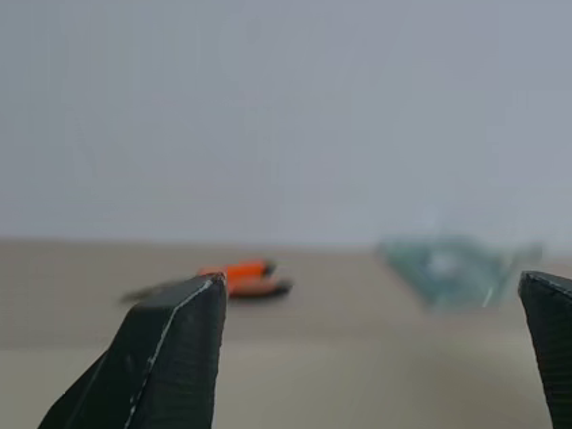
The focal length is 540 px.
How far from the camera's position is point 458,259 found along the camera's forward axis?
0.736m

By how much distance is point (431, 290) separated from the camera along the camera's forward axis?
627 millimetres

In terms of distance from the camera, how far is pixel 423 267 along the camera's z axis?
26.91 inches

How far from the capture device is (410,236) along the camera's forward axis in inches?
28.42

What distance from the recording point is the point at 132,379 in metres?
0.064

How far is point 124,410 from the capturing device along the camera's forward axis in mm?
60

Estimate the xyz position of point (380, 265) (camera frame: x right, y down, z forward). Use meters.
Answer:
(0.124, 0.068, 0.695)

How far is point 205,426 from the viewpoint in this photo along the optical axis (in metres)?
0.086

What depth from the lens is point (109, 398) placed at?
0.062m

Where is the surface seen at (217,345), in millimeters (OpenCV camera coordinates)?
(-13, 25, 99)

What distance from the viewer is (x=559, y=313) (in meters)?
0.084
